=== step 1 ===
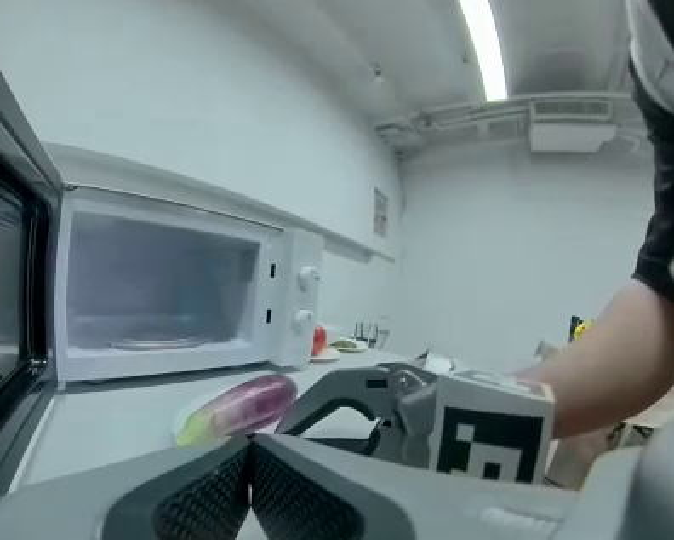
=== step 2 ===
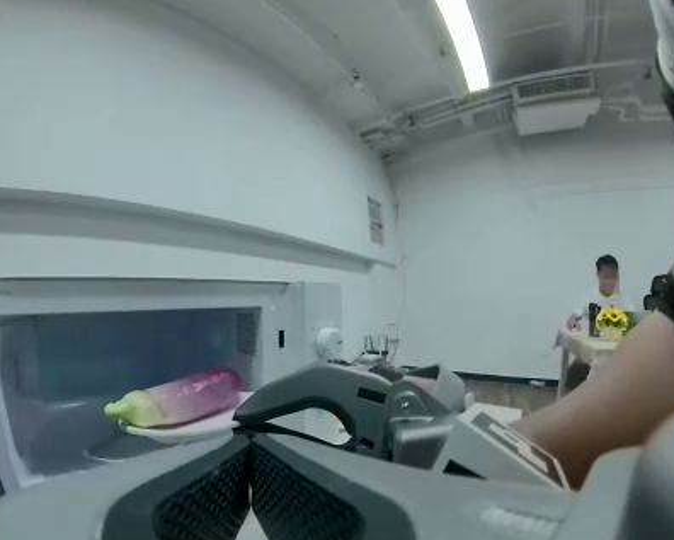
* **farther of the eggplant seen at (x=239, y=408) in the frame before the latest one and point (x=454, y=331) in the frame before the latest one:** Point (x=454, y=331) in the frame before the latest one
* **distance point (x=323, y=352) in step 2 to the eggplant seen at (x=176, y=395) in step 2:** 0.21 meters
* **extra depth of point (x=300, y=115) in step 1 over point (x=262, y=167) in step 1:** 0.37 meters
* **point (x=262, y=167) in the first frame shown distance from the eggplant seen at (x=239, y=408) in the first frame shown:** 1.79 meters
